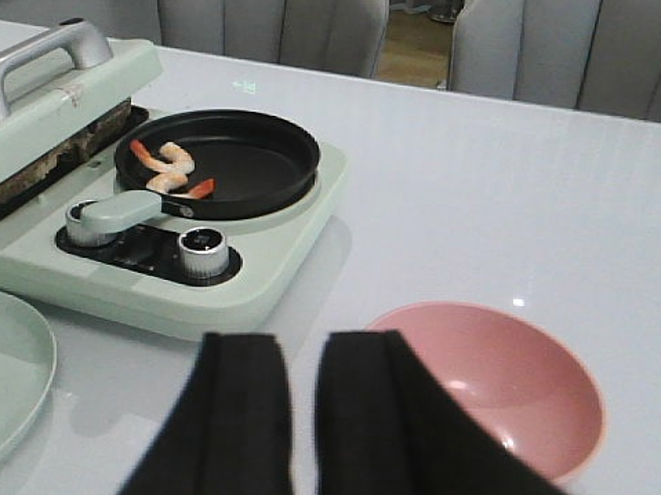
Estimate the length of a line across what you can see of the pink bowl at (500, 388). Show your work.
Physical size ≈ 12.4 cm
Edge pixels: (425, 302), (595, 449)
Size in the image = √((595 − 425)² + (449 − 302)²) = 225 px
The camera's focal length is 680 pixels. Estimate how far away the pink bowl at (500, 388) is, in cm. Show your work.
Distance = focal length × physical size / size in the image = 680 × 12.4 / 225 = 37.5 cm
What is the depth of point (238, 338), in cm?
10.3
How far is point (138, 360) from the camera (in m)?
0.449
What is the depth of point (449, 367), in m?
0.421
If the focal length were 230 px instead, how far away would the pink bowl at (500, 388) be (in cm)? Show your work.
Distance = focal length × physical size / size in the image = 230 × 12.4 / 225 = 12.7 cm
